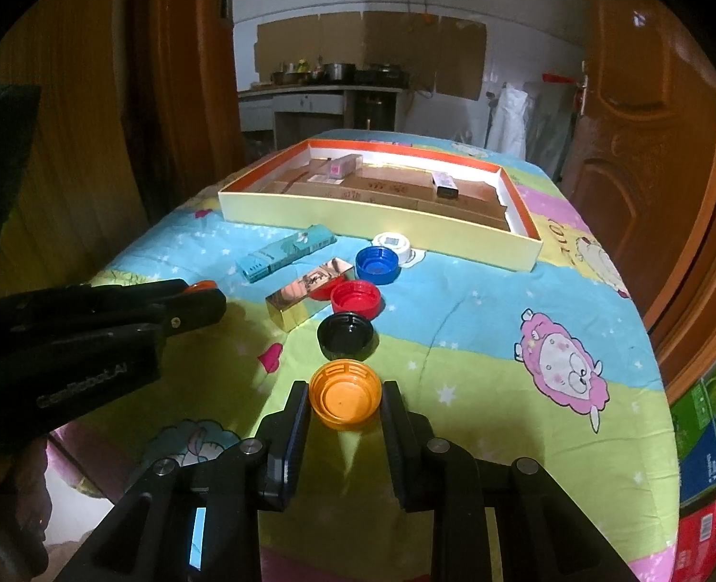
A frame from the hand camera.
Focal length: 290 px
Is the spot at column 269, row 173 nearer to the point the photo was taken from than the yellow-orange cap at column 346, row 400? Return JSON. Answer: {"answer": false}
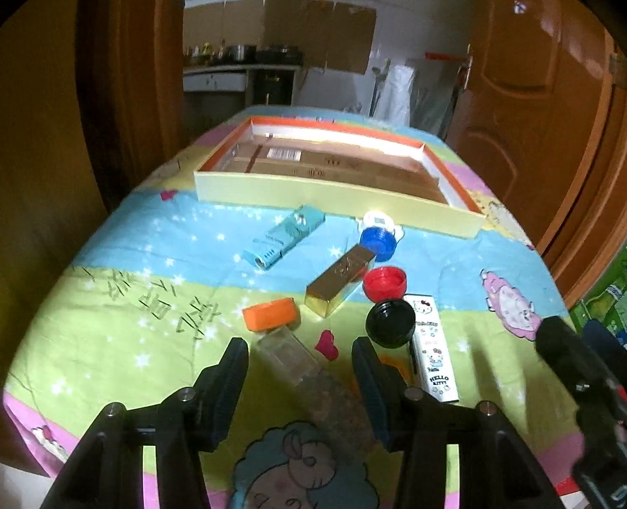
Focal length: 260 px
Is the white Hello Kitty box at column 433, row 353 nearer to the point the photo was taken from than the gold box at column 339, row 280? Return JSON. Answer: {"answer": true}
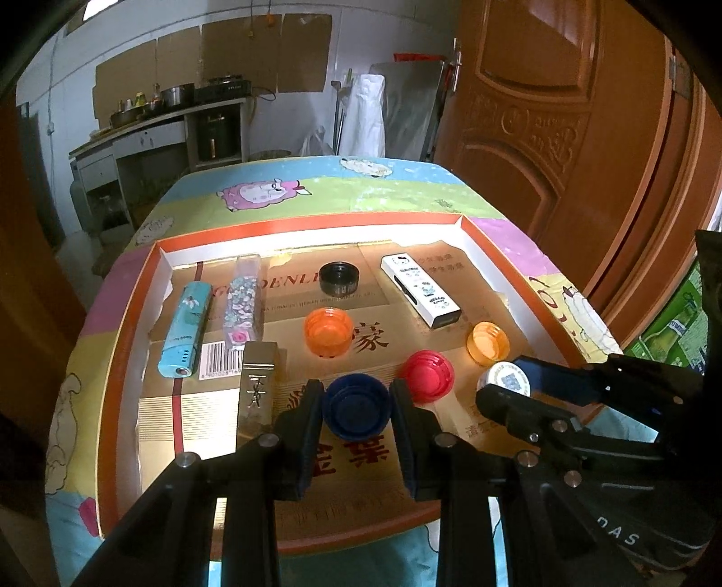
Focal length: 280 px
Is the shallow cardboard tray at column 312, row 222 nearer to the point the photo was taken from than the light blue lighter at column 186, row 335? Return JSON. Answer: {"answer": false}
